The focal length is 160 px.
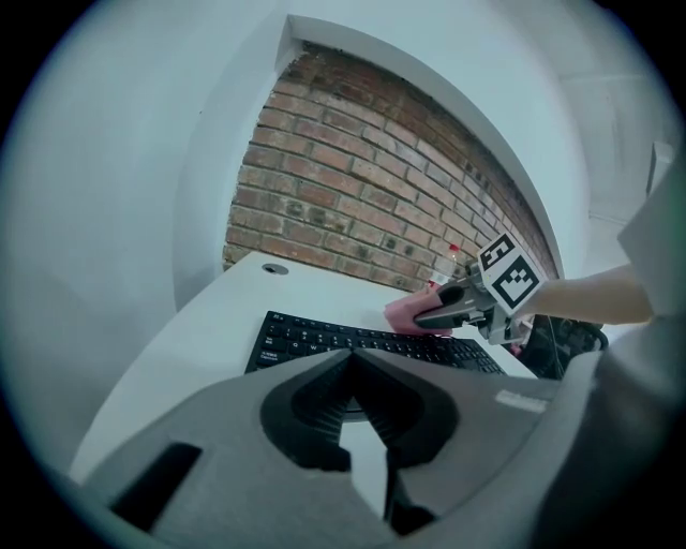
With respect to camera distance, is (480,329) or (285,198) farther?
(285,198)

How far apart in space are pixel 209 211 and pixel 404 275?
0.639 m

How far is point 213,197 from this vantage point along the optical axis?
0.314m

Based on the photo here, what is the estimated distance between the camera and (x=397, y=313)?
0.854 ft

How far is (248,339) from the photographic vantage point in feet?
0.563

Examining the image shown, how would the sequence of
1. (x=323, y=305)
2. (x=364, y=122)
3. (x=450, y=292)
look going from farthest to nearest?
(x=364, y=122), (x=323, y=305), (x=450, y=292)

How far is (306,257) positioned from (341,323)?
0.907ft

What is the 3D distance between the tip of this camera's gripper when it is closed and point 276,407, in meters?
0.074

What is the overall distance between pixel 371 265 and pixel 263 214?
37.2 centimetres

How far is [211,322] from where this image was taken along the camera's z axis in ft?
0.546

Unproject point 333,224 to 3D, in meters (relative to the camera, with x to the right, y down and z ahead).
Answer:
(-0.042, -0.142, 0.471)

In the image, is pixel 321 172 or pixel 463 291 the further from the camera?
pixel 321 172

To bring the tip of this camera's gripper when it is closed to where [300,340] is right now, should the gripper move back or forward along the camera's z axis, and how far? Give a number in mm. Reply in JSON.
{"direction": "forward", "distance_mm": 61}

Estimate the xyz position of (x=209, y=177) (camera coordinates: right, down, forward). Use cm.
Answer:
(-31.6, -21.7, 27.1)

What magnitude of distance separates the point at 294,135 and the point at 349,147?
161mm

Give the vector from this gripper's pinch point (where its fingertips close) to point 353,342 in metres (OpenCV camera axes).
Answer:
(-0.001, 0.037, 0.087)

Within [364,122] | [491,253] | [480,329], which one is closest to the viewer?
[491,253]

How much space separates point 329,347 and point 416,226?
19.81 inches

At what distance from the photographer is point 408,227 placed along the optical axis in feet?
1.721

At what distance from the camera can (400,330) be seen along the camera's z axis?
10.56 inches

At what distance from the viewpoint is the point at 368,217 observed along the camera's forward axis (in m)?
0.484

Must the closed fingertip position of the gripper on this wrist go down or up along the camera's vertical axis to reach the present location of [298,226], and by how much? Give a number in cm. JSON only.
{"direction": "up", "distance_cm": 18.6}

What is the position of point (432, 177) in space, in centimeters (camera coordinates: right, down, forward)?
(29.4, -33.1, 47.9)

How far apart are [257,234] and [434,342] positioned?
0.512 metres

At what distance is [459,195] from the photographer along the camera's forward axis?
1.714 feet

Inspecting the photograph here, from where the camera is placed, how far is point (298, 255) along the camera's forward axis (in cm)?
48.1

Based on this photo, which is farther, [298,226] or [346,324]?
[298,226]
